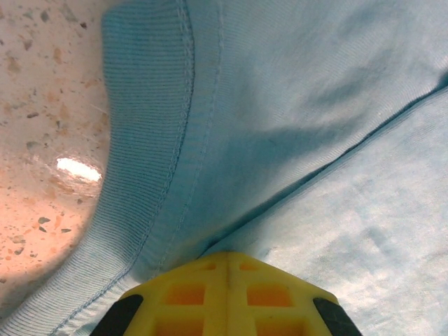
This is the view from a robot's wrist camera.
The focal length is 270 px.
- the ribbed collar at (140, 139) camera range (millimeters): 73
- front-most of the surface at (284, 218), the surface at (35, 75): surface at (35, 75)
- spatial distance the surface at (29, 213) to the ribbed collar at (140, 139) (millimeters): 45
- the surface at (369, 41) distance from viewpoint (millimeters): 74
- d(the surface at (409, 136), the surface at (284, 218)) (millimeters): 51
